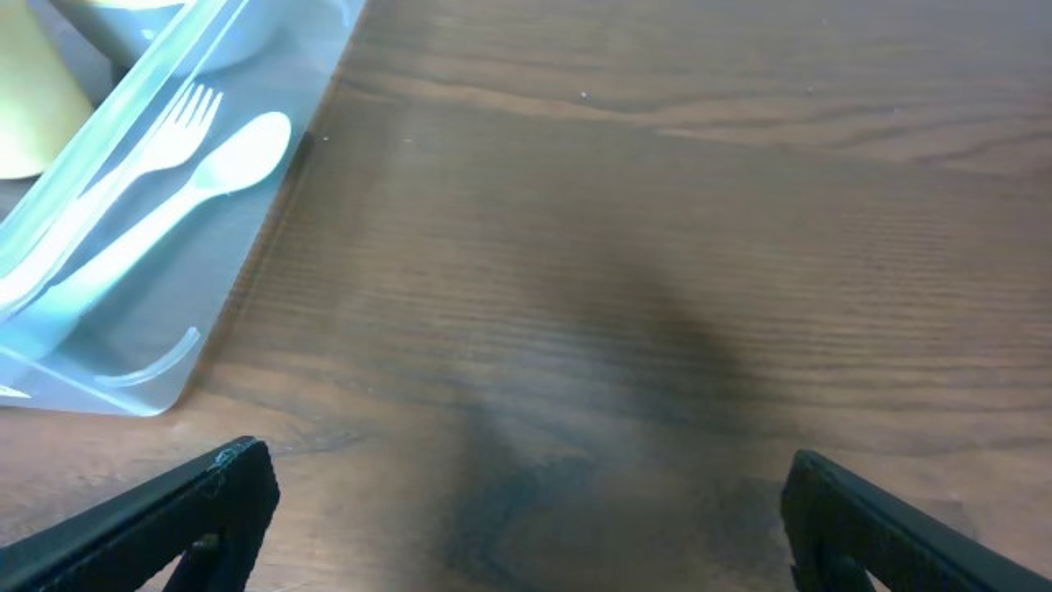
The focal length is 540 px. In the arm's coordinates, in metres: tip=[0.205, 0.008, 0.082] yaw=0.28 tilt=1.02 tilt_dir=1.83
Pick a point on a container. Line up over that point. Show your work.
Container: pixel (148, 356)
Where the gripper would land: (511, 563)
Offset right in the image ≈ -0.142 m
Offset up in the image ≈ 0.069 m
Image right, in the arm's axes = (cos(yaw), sin(yaw)) = (cos(0.28), sin(0.28)) = (0.961, 0.276)
Image up, in the arm's axes = (-sin(yaw), cos(yaw)) = (-0.276, 0.961)
Move = offset right × image right + offset up × image up = -0.142 × (0.961, 0.276) + 0.069 × (-0.276, 0.961) = (-0.156, 0.027) m
New position = tip + move = (0.205, 0.008) + (-0.156, 0.027) = (0.049, 0.035) m
Length of the move = √((-0.156)² + 0.027²) = 0.158 m
Already lined up (within 0.02 m)? 0.158 ≥ 0.02, so no
